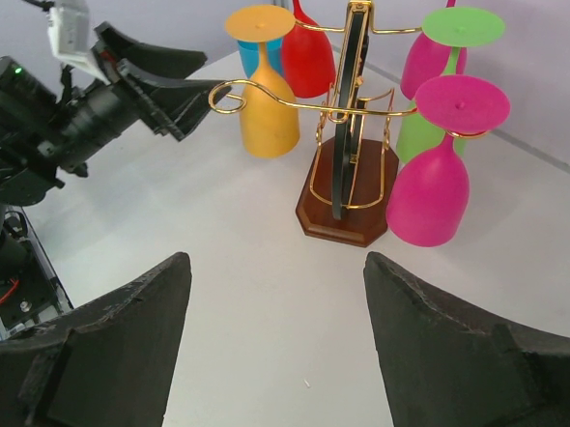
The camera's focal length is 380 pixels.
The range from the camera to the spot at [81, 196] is 64cm.
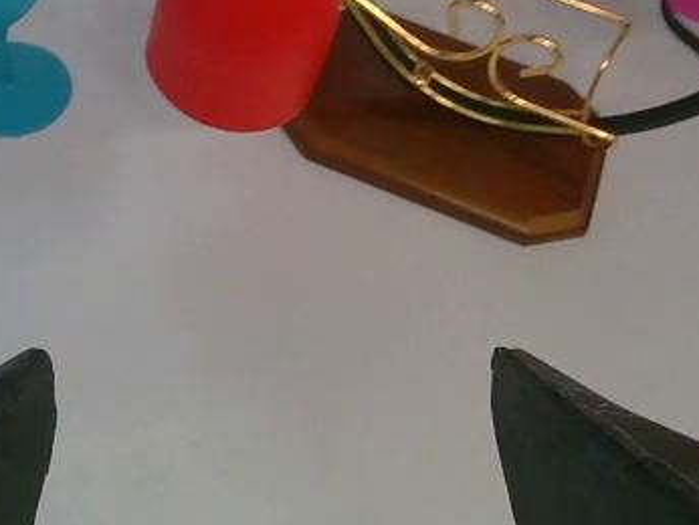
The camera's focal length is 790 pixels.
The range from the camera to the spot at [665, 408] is 47cm.
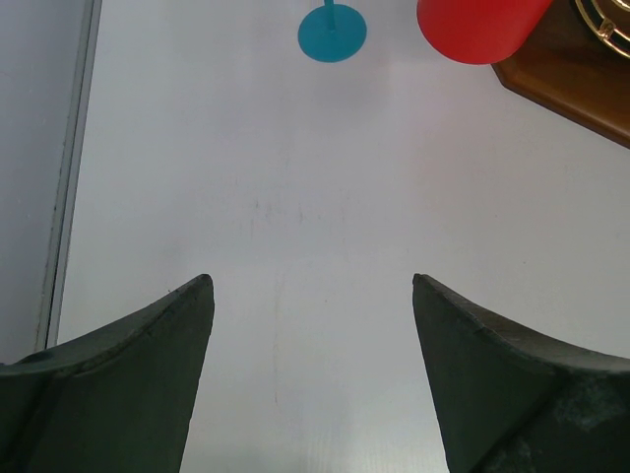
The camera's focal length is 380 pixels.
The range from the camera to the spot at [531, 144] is 36cm.
